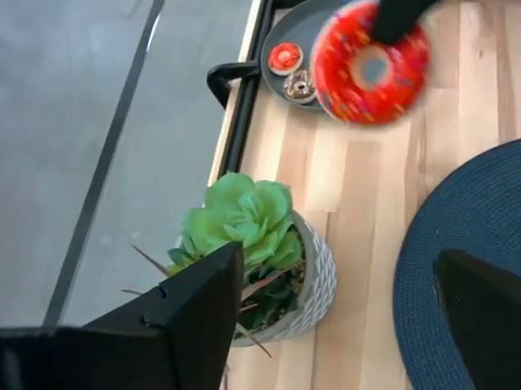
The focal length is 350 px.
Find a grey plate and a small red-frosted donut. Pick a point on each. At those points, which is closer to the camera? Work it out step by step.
Grey plate: at (296, 28), depth ~ 52.0 cm
Small red-frosted donut: at (366, 104), depth ~ 13.7 cm
Compare the depths: 13.7 < 52.0
Answer: small red-frosted donut
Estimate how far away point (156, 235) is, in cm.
148.3
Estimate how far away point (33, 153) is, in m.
1.822
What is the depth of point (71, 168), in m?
1.728
